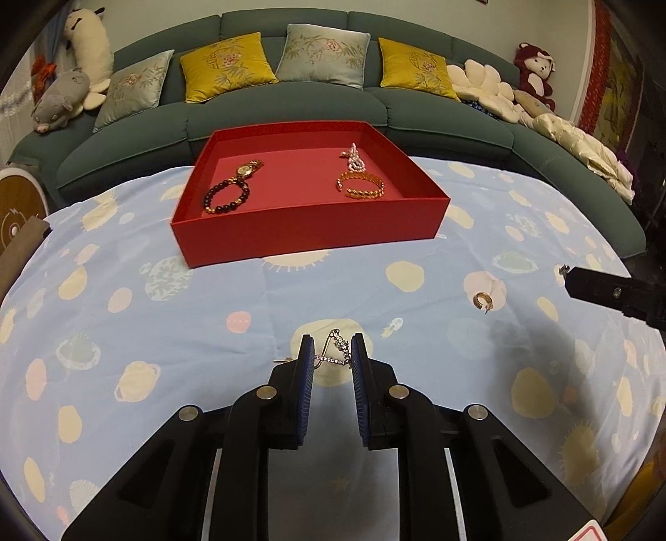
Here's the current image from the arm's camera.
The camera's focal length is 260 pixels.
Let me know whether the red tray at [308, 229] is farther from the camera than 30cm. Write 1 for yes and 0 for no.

0

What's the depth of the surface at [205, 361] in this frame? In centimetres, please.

15.1cm

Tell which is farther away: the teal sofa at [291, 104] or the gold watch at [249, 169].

the teal sofa

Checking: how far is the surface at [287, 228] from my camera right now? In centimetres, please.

19.7cm

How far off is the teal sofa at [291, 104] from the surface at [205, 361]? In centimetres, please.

85.6cm

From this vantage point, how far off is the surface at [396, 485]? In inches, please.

4.3in

